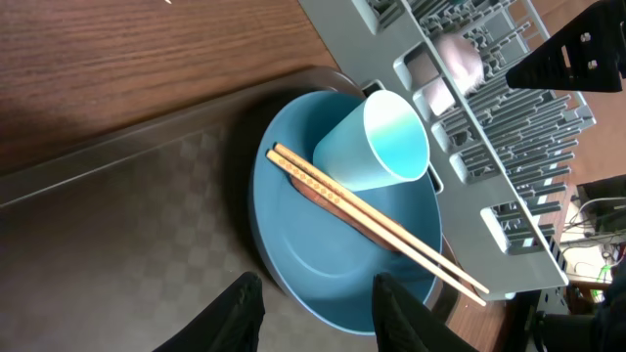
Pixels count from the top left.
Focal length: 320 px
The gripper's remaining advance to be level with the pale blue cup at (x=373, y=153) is 0.143 meters.
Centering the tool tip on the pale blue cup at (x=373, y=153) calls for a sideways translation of 0.042 meters right.
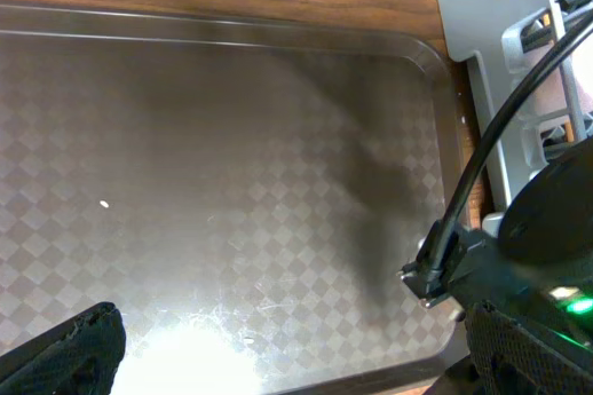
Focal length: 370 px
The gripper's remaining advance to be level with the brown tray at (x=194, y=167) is 0.184 meters.
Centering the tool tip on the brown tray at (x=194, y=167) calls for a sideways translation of 0.073 meters left.
